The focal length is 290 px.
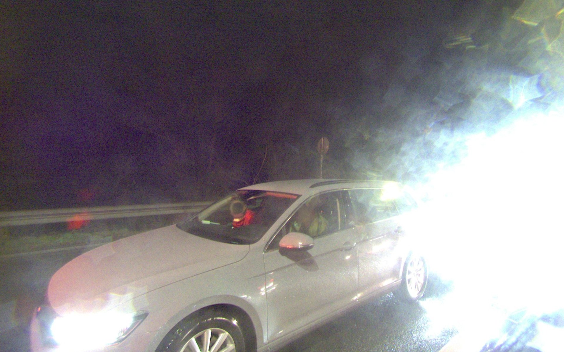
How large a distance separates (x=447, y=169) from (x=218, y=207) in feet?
108

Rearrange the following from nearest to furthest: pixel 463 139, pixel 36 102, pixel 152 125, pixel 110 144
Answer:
pixel 110 144 → pixel 152 125 → pixel 36 102 → pixel 463 139

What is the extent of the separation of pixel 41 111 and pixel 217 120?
14.1m

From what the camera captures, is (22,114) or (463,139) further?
(463,139)

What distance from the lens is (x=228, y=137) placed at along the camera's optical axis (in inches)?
747

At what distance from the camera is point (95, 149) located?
1196cm

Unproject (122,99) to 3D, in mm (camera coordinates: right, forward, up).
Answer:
(-7680, 13978, 3541)

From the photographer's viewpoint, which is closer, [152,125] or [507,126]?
[152,125]

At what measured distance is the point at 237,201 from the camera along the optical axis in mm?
3379

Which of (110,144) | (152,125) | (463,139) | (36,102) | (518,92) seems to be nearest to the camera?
(110,144)

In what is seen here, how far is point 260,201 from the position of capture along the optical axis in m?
3.38

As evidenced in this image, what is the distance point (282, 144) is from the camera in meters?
16.4

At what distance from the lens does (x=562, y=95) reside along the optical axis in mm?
6286

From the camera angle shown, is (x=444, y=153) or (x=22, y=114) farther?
(x=444, y=153)

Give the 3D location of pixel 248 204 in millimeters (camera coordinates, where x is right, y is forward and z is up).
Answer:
(-411, 3551, -332)

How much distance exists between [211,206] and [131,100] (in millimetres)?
12826

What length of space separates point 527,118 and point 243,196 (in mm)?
44041

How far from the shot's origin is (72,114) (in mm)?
12843

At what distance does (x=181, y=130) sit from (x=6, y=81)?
25.9 ft

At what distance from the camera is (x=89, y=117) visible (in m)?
13.7

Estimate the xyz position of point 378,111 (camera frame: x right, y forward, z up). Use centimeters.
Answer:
(846, 2599, 548)

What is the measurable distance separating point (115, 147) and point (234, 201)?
12201 mm

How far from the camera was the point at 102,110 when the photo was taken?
14.0 meters
